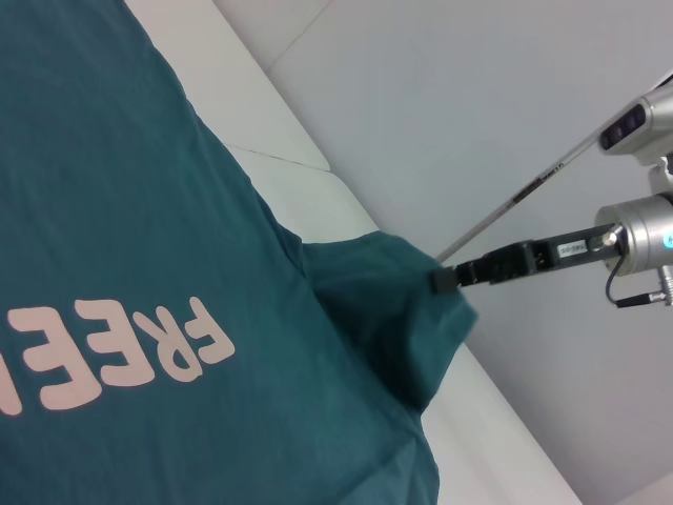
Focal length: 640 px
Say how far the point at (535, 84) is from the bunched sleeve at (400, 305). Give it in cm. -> 38.9 cm.
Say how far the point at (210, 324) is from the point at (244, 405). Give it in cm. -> 6.0 cm.
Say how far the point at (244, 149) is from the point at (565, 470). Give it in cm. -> 54.2 cm.
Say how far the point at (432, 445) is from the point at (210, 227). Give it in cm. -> 26.4 cm.
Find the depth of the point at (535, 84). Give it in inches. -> 30.5 in.
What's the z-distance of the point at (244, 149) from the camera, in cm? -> 67.7 cm.
